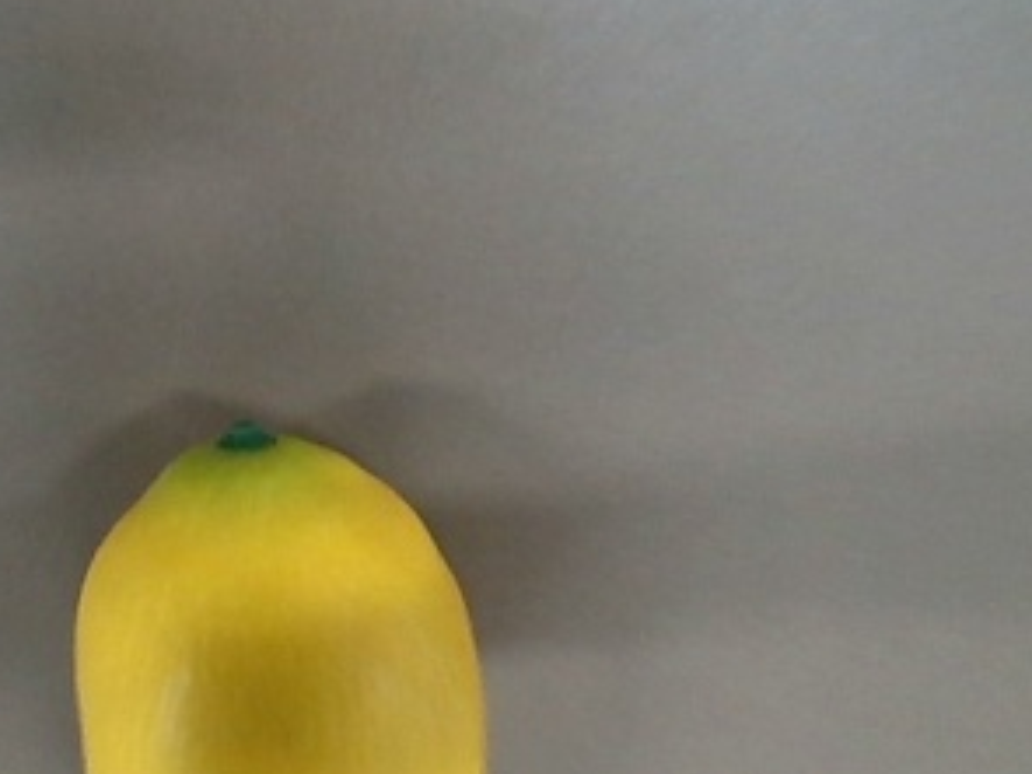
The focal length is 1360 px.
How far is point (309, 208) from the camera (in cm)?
22.2
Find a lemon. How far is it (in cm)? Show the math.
Location: (278, 646)
Edge pixels: (80, 728), (481, 693)
Apparent size = √((481 - 80)² + (728 - 693)²) = 403 px
True size ≈ 5.9 cm
Distance = focal length × true size / apparent size = 1360 × 5.9 / 403 = 19.9 cm
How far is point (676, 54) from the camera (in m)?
0.215
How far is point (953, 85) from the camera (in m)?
0.215
